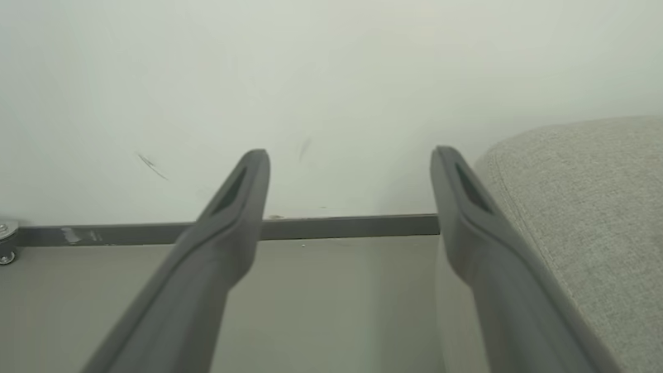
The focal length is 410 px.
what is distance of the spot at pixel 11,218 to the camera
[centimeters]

79.0

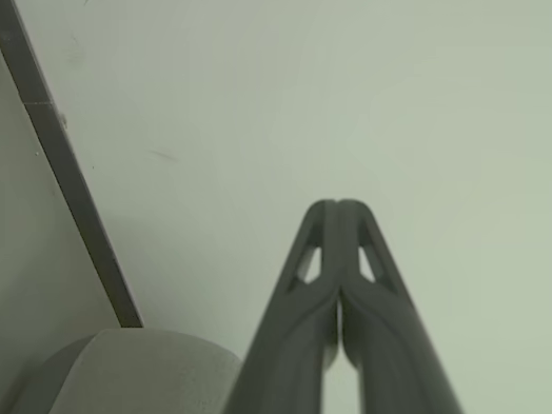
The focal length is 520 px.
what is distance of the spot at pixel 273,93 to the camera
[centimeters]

76.5

